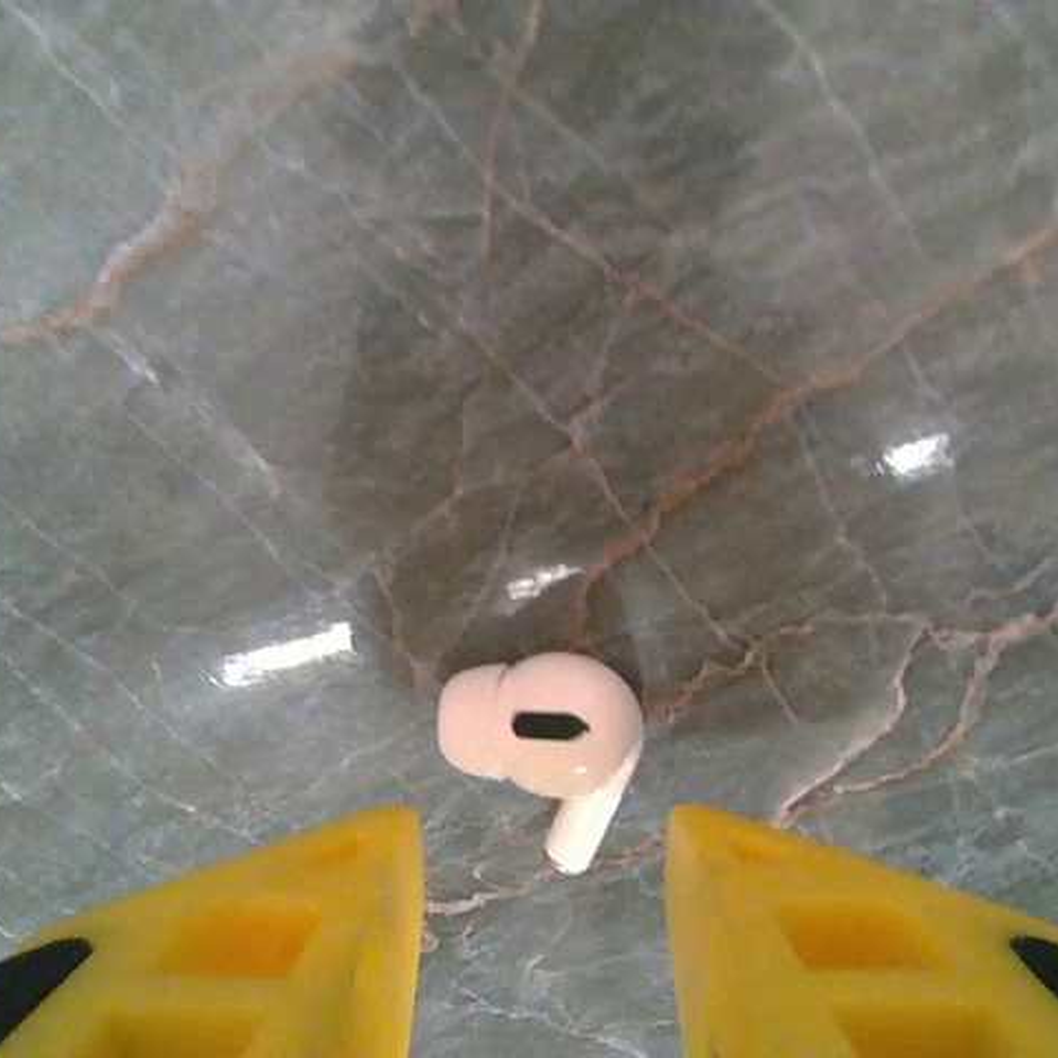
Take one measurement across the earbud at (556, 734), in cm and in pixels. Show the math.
True size ≈ 1.7 cm
Edges: (512, 780), (615, 675)
Size in pixels = √((615 − 512)² + (780 − 675)²) = 147 px
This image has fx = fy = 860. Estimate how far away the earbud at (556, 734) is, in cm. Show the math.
Distance from the camera = focal length × true size ÷ size in pixels = 860 × 1.7 ÷ 147 = 9.9 cm
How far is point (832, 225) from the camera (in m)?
0.08
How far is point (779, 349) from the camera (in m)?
0.08
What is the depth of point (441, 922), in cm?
12.2
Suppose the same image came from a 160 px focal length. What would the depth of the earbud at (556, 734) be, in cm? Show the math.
Distance from the camera = focal length × true size ÷ size in pixels = 160 × 1.7 ÷ 147 = 1.9 cm
